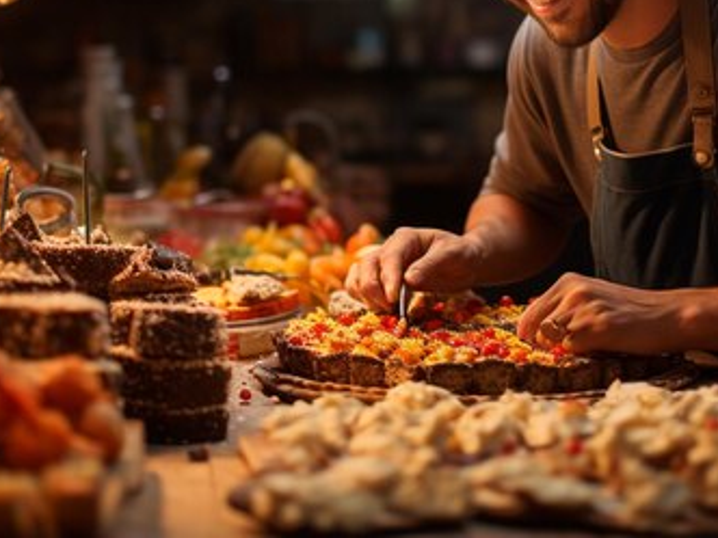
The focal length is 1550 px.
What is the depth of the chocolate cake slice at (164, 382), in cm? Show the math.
Endpoints: (112, 358), (232, 371)
Real span ~ 17.7 cm
Span in pixels = sqrt((232 - 112)**2 + (371 - 358)**2) = 121 px
Distance from the camera = focal length * real span / span in pixels = 1550 * 17.7 / 121 = 226.7 cm
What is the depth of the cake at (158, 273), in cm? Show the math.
Endpoints: (108, 284), (198, 284)
Real span ~ 15.5 cm
Span in pixels = 198 - 108 = 90 px
Distance from the camera = focal length * real span / span in pixels = 1550 * 15.5 / 90 = 266.9 cm
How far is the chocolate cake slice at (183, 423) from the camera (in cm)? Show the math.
Endpoints: (125, 413), (229, 419)
Real span ~ 15.4 cm
Span in pixels = sqrt((229 - 125)**2 + (419 - 413)**2) = 104 px
Distance from the camera = focal length * real span / span in pixels = 1550 * 15.4 / 104 = 229.5 cm
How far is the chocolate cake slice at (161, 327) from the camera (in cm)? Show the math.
Endpoints: (111, 329), (226, 334)
Real span ~ 16.9 cm
Span in pixels = sqrt((226 - 111)**2 + (334 - 329)**2) = 115 px
Distance from the camera = focal length * real span / span in pixels = 1550 * 16.9 / 115 = 227.8 cm
